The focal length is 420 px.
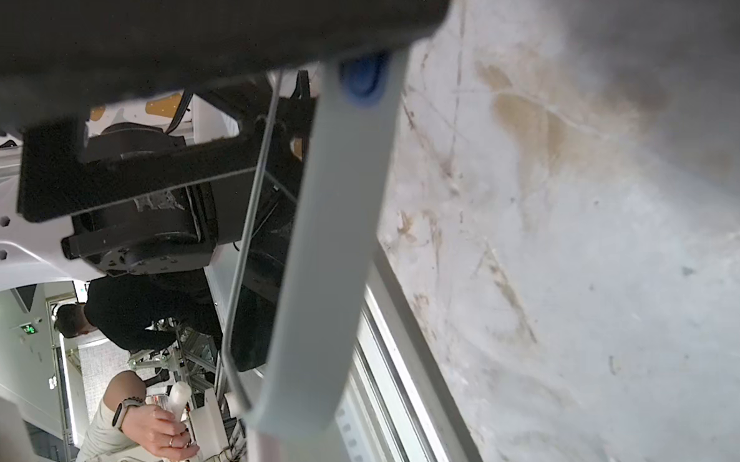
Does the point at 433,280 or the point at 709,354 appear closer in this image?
the point at 709,354

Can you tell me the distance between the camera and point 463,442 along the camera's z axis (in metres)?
0.21

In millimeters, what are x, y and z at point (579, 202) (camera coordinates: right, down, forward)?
(58, -6, 140)

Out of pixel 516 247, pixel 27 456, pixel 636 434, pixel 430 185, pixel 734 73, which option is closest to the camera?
pixel 27 456

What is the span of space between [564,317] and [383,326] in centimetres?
11.3

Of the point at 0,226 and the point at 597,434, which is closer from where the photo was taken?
the point at 597,434

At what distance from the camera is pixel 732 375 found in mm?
116

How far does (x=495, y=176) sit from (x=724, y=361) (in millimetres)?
76

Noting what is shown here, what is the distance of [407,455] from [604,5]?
0.21 metres

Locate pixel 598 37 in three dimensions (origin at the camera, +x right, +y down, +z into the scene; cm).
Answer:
(5.5, -4.5, 13.0)

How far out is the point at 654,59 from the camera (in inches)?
4.75

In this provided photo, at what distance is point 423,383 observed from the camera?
22.2 cm

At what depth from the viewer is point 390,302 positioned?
0.777ft

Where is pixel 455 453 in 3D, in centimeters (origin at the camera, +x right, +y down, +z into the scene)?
(4.1, 10.4, 21.4)

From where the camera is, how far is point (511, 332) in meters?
0.17

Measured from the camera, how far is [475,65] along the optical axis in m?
0.16

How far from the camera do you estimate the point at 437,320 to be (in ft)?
0.67

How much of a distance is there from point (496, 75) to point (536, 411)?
10.9cm

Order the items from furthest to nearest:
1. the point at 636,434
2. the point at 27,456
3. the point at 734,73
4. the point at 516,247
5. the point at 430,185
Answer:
the point at 430,185 > the point at 516,247 > the point at 636,434 > the point at 734,73 > the point at 27,456

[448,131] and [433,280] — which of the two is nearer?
[448,131]

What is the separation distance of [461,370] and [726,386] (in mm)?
91

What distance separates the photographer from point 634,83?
125 millimetres
